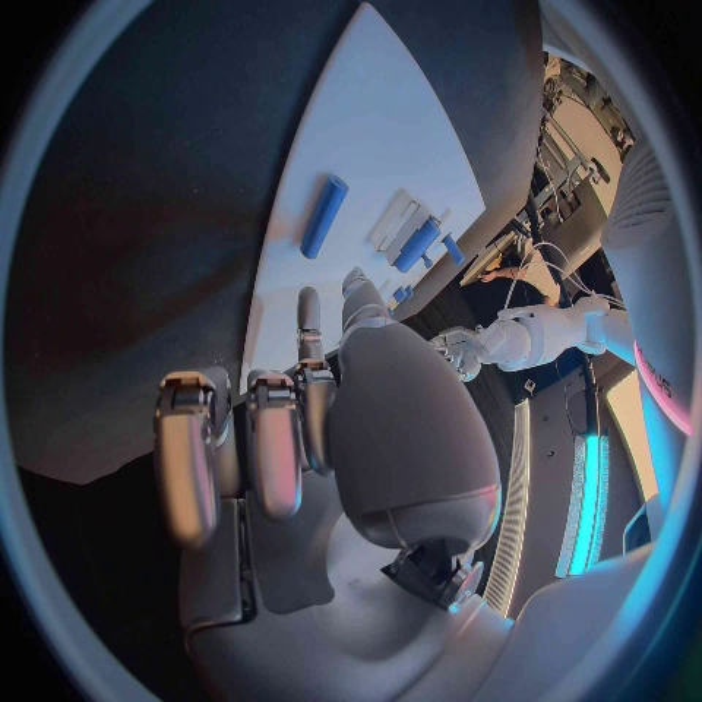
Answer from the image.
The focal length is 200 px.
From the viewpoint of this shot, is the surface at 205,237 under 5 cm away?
no
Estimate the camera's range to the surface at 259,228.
11.2 cm
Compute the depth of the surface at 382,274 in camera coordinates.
27.3 cm
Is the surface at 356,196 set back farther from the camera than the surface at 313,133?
yes
